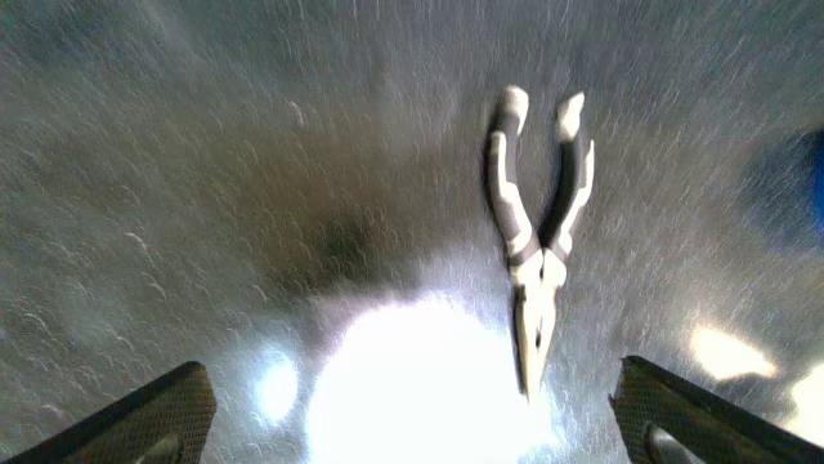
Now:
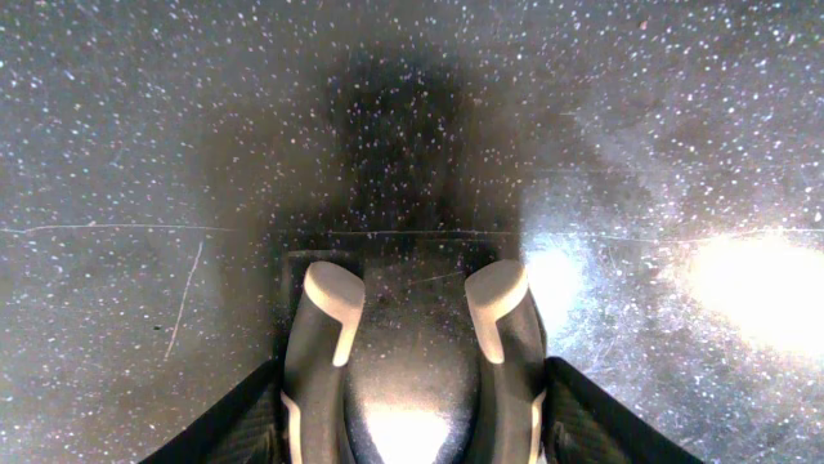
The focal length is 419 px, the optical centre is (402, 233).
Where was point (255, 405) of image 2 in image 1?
on the gripper
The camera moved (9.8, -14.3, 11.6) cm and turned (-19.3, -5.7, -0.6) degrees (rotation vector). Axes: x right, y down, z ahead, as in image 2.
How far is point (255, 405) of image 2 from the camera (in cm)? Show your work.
Match in image 1: it moves with the camera, so can't triangulate
Depth by eye ≈ 7.3 cm
